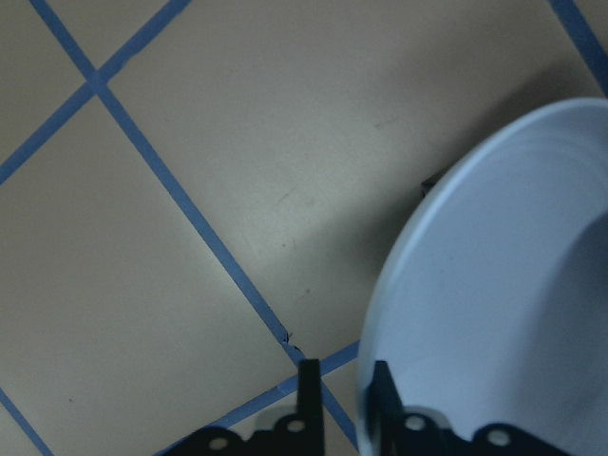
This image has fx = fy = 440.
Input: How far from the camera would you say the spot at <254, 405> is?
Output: The camera is 31.1 centimeters from the spot at <254, 405>.
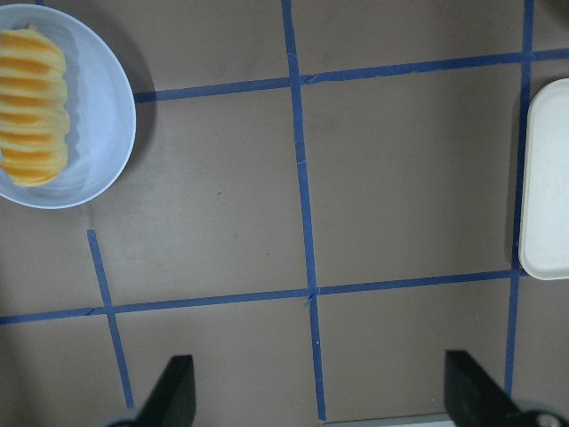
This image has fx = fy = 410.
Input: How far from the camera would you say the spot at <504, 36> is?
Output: The camera is 41.8 centimeters from the spot at <504, 36>.
